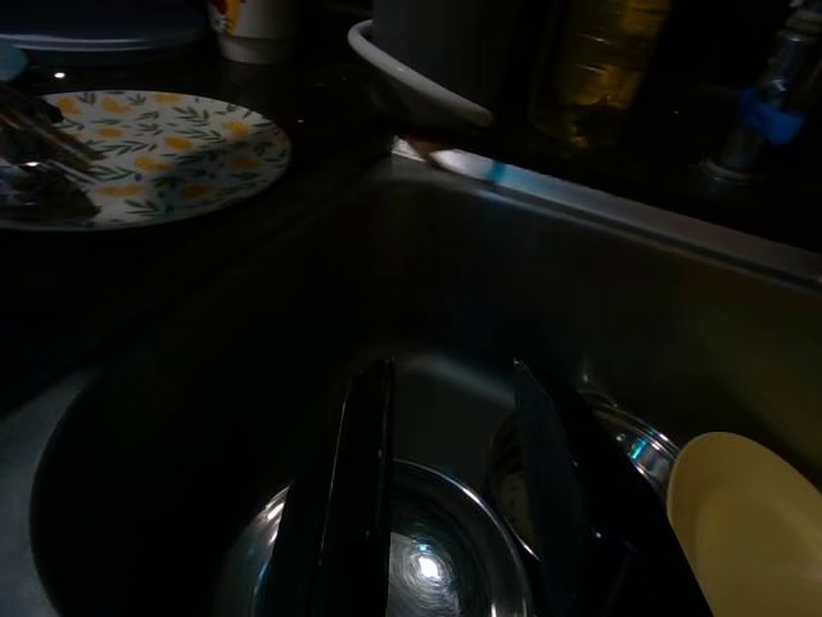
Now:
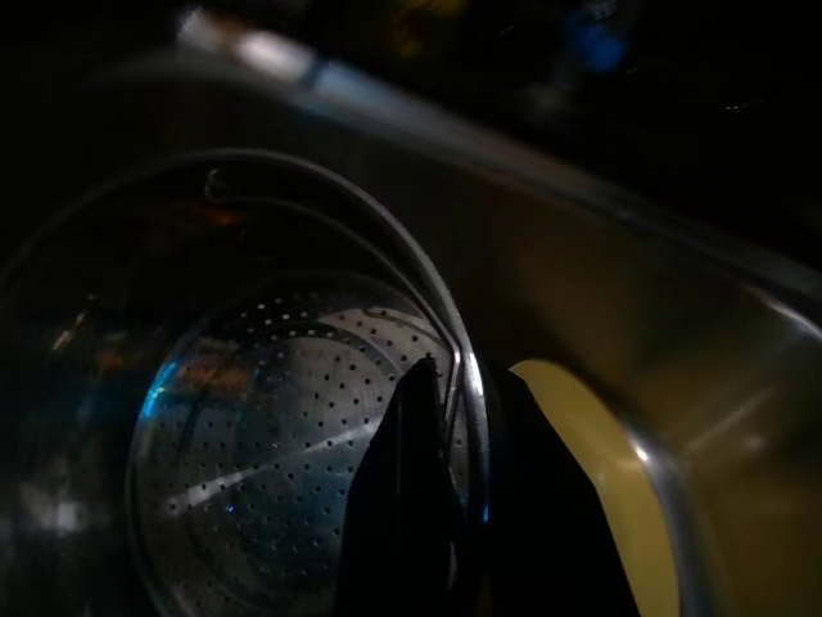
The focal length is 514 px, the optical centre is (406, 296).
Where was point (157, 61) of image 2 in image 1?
[379, 172]
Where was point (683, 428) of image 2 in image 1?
out of view
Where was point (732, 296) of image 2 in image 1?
out of view
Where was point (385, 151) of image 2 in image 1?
[562, 229]
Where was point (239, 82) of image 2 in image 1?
[439, 182]
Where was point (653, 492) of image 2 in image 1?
out of view
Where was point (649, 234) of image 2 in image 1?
out of view
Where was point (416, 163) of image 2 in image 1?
[591, 239]
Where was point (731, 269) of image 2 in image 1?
out of view
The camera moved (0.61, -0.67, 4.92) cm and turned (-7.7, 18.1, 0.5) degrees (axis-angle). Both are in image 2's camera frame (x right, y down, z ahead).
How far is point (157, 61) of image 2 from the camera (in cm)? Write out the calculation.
In image 1: (379, 172)
Lens distortion: small
With the camera's turn undone = (379, 172) rotated by (7.7, -18.1, -0.5) degrees = (200, 84)
Shift in x = 200 − 157 = 43 px
Pixels from centre = 200 − 406 = -206 px
Depth = (focal length × move right − pixels from centre × move ahead) / shift = (514 × 0.61 − (-206) × 4.92) / 43 = (313.54 − (-1013.52)) / 43 = 1327.06 / 43 = 30.9 cm
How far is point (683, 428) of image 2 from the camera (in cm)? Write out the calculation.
In image 1: out of view, so can't triangulate
Estimated depth ≈ 40.0 cm
